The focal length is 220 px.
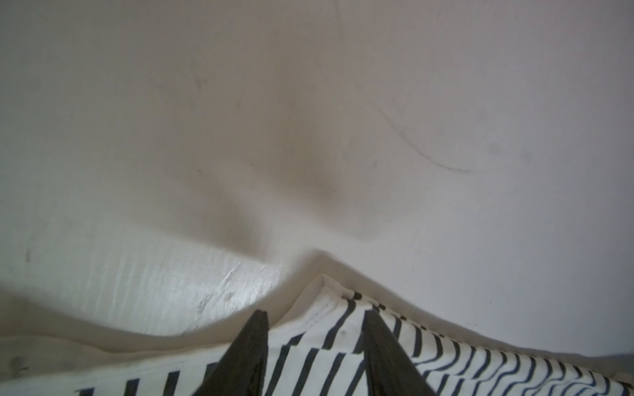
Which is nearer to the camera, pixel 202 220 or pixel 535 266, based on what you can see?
pixel 202 220

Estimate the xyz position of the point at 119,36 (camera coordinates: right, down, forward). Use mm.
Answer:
(-73, -57, 82)

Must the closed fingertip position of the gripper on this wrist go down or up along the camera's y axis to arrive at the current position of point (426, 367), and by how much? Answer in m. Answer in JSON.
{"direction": "down", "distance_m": 0.059}

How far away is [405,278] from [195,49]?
0.506 feet

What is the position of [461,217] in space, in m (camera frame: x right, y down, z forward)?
(0.089, 0.011, 0.135)

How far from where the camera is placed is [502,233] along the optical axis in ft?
0.475

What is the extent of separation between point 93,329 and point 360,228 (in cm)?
14.2

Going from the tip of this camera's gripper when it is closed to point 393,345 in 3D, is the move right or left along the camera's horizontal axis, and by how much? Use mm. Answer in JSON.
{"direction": "right", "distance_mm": 26}

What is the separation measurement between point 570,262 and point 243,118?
0.806 feet

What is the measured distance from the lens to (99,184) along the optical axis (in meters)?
0.093

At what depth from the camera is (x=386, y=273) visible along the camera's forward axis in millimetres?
134

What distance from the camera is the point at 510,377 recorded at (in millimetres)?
180

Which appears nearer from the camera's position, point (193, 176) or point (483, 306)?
point (193, 176)

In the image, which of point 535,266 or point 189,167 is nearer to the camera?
point 189,167

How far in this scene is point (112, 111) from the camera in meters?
0.088

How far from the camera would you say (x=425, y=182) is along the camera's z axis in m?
0.124

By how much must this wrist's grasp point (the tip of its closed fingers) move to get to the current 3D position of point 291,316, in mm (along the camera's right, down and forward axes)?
(-13, 10, 27)

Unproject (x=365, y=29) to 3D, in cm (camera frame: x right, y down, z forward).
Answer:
(2.2, -7.0, 9.8)

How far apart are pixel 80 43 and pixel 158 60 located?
25mm

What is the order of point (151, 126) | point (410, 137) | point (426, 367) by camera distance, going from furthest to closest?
point (426, 367)
point (410, 137)
point (151, 126)

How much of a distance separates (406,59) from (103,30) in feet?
0.404

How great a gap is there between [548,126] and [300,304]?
0.571 ft

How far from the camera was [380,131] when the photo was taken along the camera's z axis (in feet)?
0.365

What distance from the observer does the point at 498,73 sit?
0.116 m

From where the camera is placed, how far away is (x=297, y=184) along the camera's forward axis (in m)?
0.110

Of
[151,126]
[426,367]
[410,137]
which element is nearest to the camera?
[151,126]

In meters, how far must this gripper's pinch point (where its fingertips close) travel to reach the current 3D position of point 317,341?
0.042
